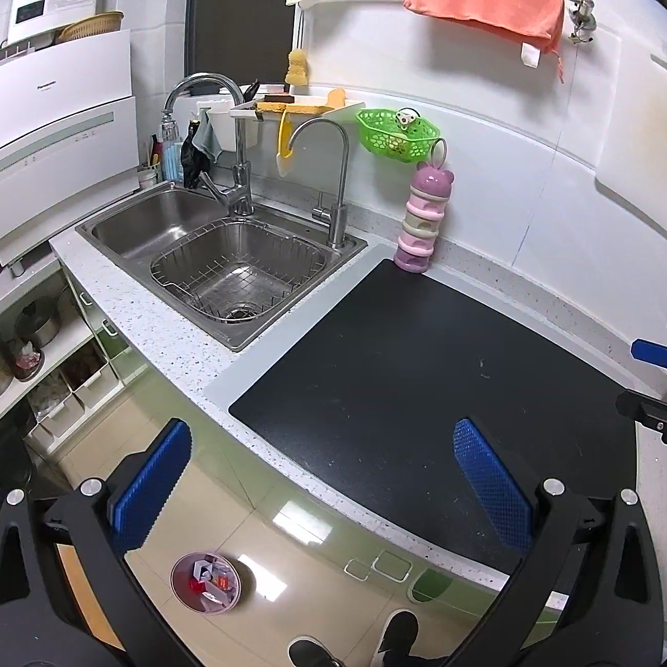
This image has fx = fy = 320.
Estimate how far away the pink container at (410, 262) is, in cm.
64.9
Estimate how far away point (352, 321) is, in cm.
50.1
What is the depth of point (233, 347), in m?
0.44
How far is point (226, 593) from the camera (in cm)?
71.8
